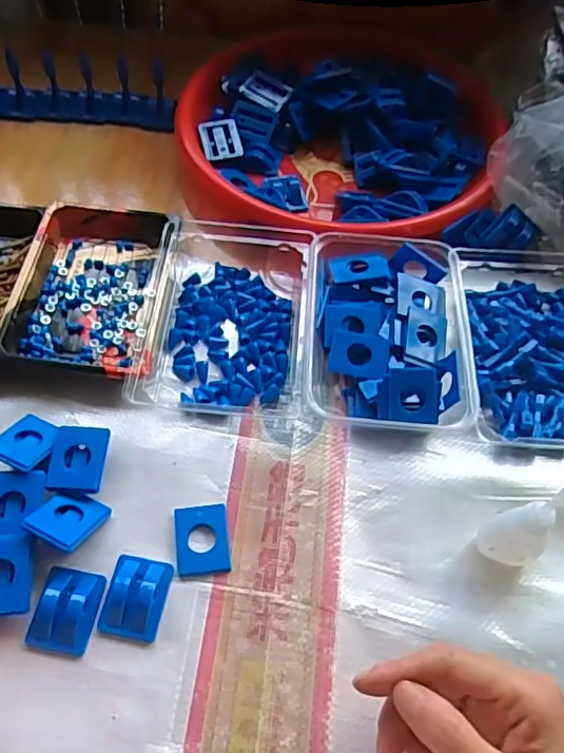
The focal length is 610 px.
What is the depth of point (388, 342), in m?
0.426
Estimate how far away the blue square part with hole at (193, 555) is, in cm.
37.3
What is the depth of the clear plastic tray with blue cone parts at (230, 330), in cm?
45.7
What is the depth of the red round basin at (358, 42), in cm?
55.4
